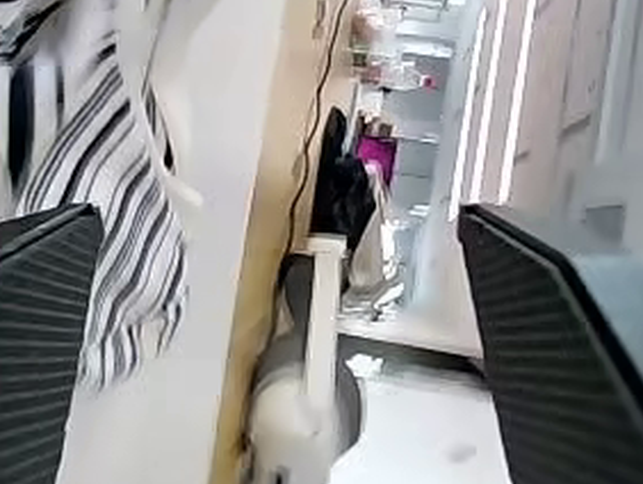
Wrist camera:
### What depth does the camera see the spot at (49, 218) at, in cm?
8.3 cm

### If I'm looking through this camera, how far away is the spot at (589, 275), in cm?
7.2 cm

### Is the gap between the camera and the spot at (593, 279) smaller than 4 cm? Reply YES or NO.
NO

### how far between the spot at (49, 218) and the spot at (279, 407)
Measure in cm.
53.6 cm

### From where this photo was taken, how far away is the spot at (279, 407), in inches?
23.6 in

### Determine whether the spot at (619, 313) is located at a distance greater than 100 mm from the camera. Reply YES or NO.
NO

